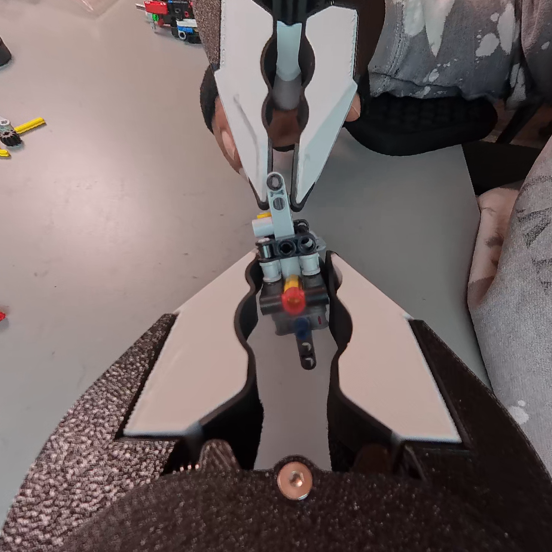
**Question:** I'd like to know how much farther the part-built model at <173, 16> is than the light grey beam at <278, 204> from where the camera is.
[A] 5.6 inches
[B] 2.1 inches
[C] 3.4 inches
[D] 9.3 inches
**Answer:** [D]

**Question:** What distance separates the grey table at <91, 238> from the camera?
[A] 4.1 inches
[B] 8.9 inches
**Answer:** [B]

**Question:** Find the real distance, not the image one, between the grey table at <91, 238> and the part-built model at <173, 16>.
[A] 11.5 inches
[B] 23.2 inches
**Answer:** [A]

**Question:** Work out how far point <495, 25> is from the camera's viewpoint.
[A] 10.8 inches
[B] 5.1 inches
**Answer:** [A]

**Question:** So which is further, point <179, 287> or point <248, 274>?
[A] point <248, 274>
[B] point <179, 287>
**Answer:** [B]

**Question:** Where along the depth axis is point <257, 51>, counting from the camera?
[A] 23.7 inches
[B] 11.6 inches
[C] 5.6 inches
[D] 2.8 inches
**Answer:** [C]

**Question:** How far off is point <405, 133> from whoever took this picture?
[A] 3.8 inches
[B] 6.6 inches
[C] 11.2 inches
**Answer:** [C]

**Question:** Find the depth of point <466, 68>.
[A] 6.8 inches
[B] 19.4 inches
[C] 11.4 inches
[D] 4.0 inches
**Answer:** [C]

